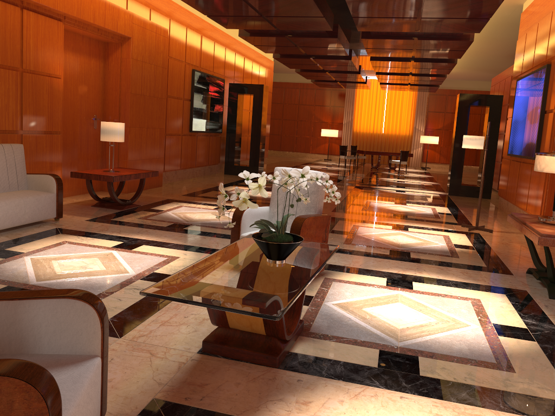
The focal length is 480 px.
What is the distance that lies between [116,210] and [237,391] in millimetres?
5068

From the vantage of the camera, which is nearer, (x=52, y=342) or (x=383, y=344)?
(x=52, y=342)

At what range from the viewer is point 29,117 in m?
6.41

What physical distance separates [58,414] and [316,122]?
2322cm

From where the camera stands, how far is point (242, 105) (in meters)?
13.4

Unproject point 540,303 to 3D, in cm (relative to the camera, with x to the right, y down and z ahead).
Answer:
(226, 98, 412)

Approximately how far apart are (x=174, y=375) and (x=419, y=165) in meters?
21.8

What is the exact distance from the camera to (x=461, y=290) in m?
4.34

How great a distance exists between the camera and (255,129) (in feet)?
42.5

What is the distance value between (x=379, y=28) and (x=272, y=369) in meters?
7.52

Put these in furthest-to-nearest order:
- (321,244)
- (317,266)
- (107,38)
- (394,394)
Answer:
(107,38) > (321,244) > (317,266) > (394,394)

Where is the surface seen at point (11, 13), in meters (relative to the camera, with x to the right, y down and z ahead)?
(-3.31, -2.17, 5.96)

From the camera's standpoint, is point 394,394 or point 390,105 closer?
point 394,394

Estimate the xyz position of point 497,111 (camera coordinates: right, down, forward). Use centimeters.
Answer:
(524, -185, 1143)

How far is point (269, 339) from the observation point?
2.81 meters

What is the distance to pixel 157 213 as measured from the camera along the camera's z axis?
697cm

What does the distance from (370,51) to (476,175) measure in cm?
1088

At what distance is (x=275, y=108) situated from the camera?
24597 mm

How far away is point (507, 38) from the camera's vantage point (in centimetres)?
1289

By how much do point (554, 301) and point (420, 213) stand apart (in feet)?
15.0

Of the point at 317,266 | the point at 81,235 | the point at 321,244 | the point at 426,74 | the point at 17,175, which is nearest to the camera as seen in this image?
the point at 317,266

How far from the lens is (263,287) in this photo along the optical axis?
2537 millimetres

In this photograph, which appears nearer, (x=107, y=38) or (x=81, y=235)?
(x=81, y=235)
